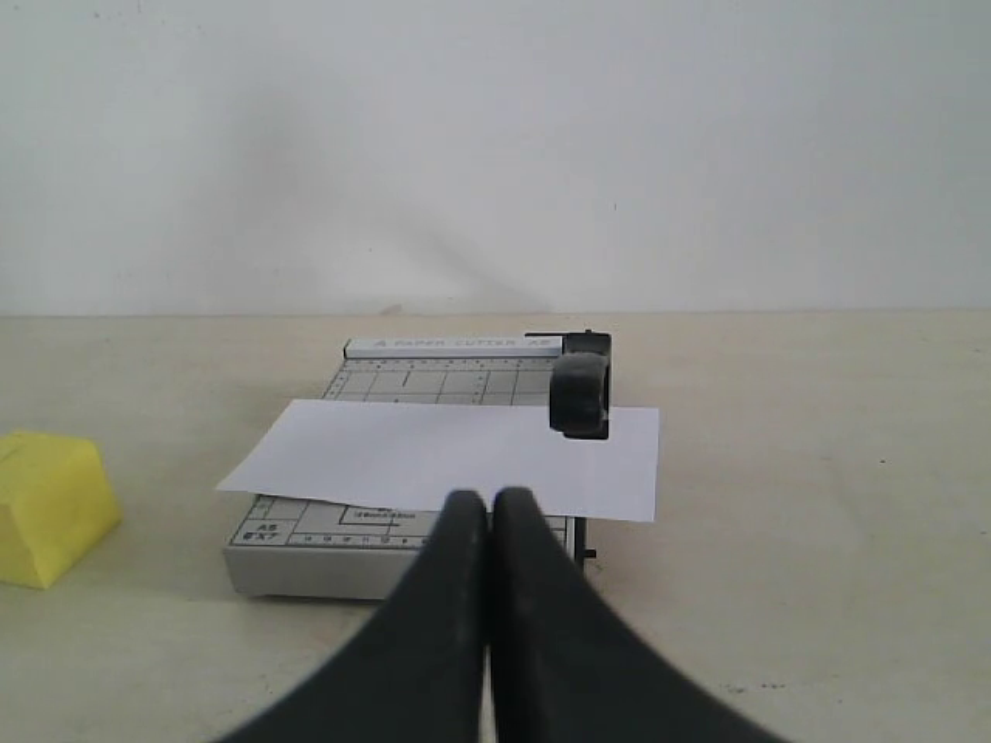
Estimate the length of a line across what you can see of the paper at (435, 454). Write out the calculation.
Physical size ≈ 24.1 cm
Edges: (256, 446), (657, 465)
Size in the image = √((657 - 256)² + (465 - 446)²) = 401 px
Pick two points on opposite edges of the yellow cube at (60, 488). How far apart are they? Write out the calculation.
Physical size ≈ 7.9 cm
Edges: (60, 437), (60, 576)
Size in the image = 576 - 437 = 139 px
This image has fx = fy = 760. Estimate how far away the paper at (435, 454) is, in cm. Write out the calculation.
Depth = focal length × physical size / size in the image = 760 × 24.1 / 401 = 45.7 cm
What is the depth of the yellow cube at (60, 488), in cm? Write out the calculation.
Depth = focal length × physical size / size in the image = 760 × 7.9 / 139 = 43.2 cm
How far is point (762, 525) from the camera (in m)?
0.431
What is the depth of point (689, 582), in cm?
39.6
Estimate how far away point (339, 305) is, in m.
0.747
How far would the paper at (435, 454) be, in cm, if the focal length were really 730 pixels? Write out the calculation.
Depth = focal length × physical size / size in the image = 730 × 24.1 / 401 = 43.9 cm
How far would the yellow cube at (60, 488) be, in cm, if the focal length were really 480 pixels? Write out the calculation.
Depth = focal length × physical size / size in the image = 480 × 7.9 / 139 = 27.3 cm
